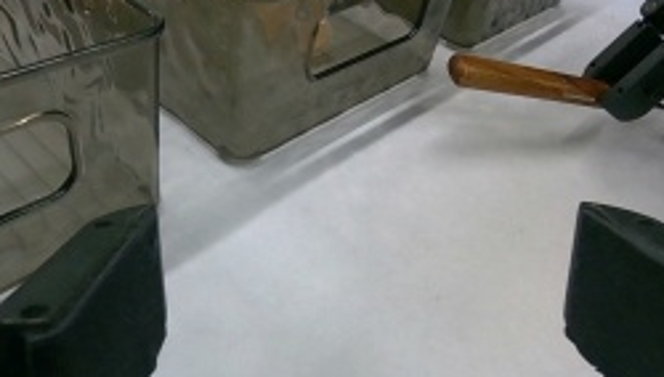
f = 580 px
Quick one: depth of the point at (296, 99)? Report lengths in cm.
roughly 24.4 centimeters

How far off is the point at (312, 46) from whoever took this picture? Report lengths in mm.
roughly 231 millimeters

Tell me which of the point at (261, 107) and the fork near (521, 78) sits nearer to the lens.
the point at (261, 107)

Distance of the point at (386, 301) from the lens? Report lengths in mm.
roughly 207 millimeters

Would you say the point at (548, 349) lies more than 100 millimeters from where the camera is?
yes

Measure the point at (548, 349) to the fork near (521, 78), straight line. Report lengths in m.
roughly 0.136 meters

